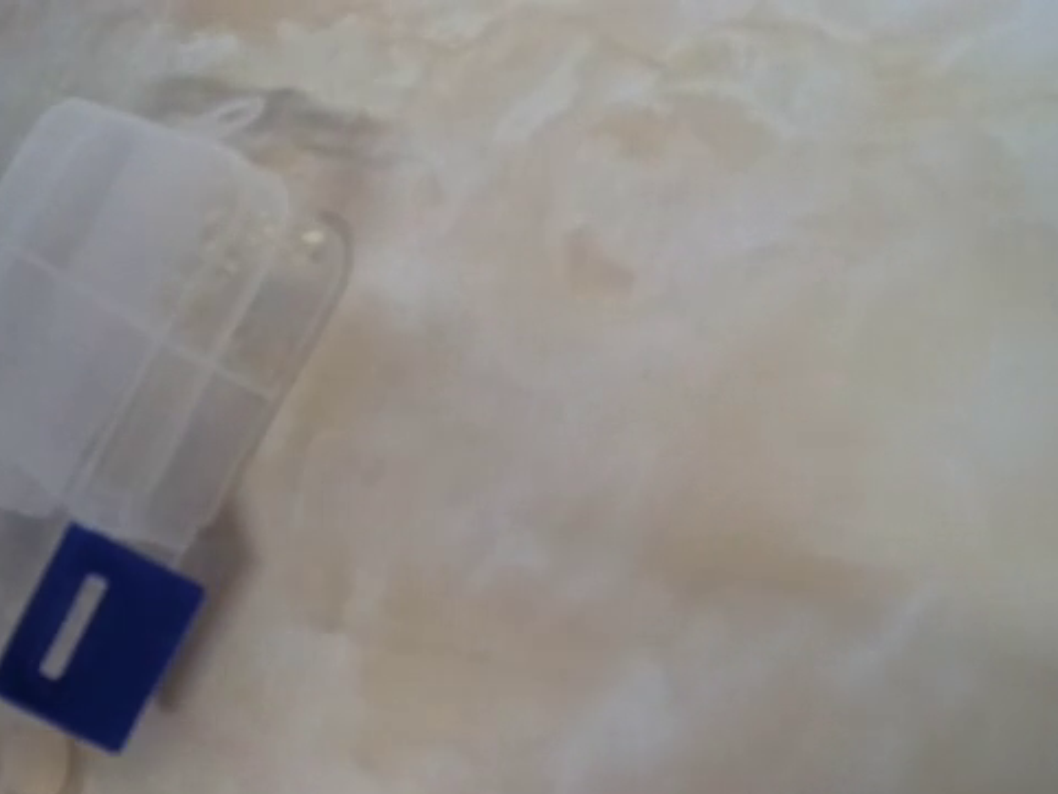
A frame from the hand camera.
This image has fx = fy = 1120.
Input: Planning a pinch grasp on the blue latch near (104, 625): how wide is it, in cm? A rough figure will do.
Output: The estimated width of the blue latch near (104, 625) is 2 cm.
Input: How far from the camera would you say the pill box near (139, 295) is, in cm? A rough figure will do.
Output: Relative to the camera, the pill box near (139, 295) sits at a depth of 18 cm.
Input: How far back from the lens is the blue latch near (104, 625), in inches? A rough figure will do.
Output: From the viewpoint of this photo, the blue latch near (104, 625) is 5 in away.
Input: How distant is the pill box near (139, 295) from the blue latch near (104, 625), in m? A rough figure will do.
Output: The segment joining the blue latch near (104, 625) and the pill box near (139, 295) has a length of 0.07 m.
